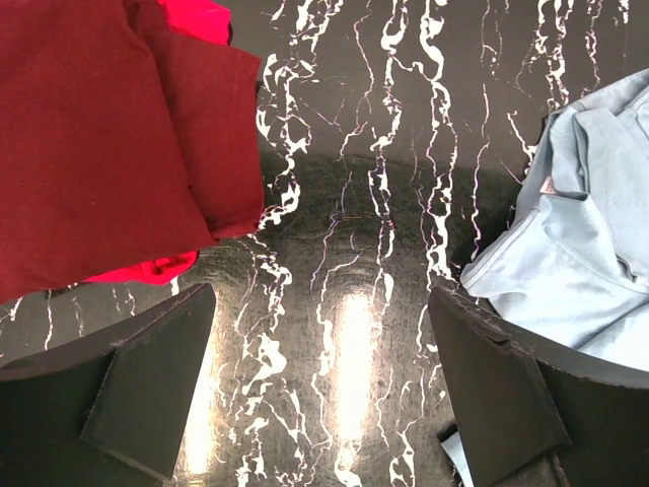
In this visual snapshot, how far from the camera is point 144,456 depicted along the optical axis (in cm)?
9.6

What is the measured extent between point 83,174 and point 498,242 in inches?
13.37

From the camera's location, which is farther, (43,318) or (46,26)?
(43,318)

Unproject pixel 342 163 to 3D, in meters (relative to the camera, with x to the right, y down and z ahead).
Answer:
(0.016, -0.080, 0.379)

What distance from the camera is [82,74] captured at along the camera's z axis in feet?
0.880

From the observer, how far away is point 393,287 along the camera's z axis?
1.265ft

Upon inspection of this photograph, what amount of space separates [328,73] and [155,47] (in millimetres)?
154

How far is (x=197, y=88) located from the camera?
31.2 centimetres

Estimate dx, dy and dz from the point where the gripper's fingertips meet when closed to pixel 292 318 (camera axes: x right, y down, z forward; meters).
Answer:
(-0.030, 0.047, 0.223)

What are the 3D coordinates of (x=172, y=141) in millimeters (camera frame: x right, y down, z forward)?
(-107, -74, 274)

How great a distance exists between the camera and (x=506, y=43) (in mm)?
403

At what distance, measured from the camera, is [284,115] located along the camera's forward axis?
0.372 metres

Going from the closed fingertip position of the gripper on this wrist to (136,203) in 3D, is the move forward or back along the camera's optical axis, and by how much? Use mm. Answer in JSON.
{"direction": "forward", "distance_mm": 116}

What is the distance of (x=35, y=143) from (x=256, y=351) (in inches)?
9.28

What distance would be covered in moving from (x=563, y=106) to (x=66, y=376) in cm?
48.5

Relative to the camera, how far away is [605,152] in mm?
402

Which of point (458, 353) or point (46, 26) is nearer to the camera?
point (458, 353)

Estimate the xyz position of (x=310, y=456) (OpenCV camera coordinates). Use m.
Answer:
(-0.014, 0.199, 0.374)

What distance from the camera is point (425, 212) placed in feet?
1.280

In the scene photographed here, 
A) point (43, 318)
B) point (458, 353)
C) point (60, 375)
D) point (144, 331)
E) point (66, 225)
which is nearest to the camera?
point (60, 375)

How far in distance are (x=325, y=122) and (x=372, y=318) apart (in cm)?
19.3

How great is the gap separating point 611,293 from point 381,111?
0.980 feet

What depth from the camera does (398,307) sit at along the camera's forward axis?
386mm

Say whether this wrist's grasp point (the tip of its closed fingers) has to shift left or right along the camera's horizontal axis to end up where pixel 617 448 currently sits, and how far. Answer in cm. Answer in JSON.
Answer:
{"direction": "right", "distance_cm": 4.5}

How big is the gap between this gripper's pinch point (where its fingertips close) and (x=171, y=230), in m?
0.157

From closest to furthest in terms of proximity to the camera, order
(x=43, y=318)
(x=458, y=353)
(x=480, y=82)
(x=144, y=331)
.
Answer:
(x=144, y=331), (x=458, y=353), (x=43, y=318), (x=480, y=82)

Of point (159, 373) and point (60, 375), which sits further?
point (159, 373)
